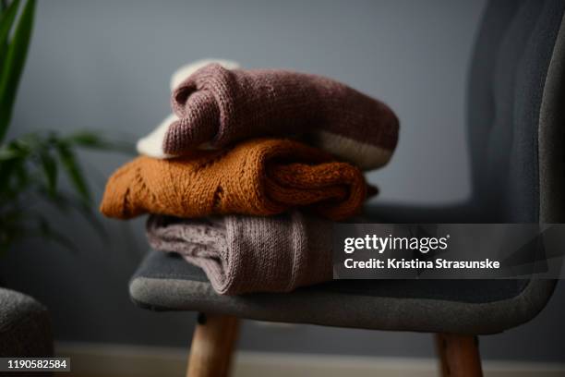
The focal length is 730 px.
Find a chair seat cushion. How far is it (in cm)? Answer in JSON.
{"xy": [351, 298], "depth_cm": 79.8}
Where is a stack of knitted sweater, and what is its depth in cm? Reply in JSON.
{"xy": [253, 173], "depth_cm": 74.0}
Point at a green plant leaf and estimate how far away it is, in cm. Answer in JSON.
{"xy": [74, 172], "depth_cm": 113.6}
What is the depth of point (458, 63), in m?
1.313
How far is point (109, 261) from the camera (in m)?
1.449
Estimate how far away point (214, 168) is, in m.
0.780
